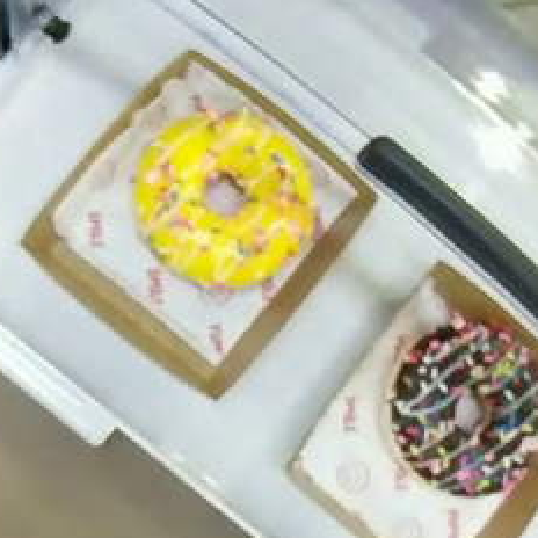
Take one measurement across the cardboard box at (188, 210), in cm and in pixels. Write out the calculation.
Physical span ≈ 13.6 cm
Endpoints: (100, 139), (301, 303)
Span in pixels = √((301 − 100)² + (303 − 139)²) = 259 px
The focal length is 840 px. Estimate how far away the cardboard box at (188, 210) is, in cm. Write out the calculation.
Depth = focal length × physical span / span in pixels = 840 × 13.6 / 259 = 44.1 cm
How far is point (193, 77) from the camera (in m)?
0.43
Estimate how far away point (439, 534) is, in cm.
44.0
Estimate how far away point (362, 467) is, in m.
0.43
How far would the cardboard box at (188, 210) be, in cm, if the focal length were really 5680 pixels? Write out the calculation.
Depth = focal length × physical span / span in pixels = 5680 × 13.6 / 259 = 298.3 cm
